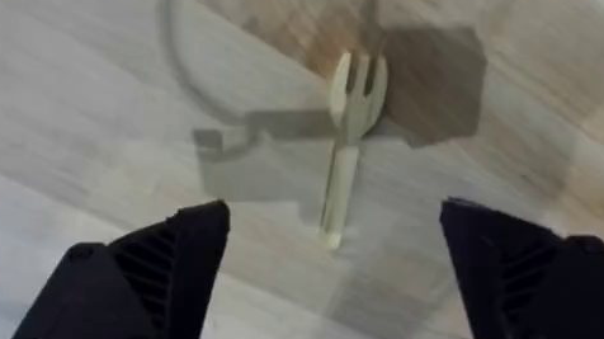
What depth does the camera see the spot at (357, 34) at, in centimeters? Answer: Around 21 cm.
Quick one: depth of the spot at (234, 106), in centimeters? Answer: Around 23 cm.
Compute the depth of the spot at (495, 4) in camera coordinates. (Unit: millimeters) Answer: Around 197 mm.
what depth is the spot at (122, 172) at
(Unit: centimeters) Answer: Around 25 cm.
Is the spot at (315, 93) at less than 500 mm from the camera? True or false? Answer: True.
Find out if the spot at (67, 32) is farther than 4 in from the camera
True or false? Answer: True.
